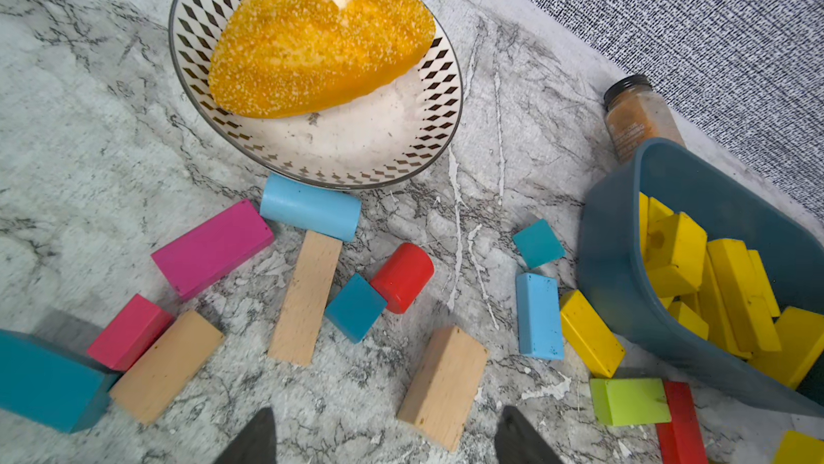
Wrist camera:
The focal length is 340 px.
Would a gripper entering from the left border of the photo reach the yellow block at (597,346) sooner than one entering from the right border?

no

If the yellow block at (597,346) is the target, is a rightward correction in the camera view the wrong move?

no

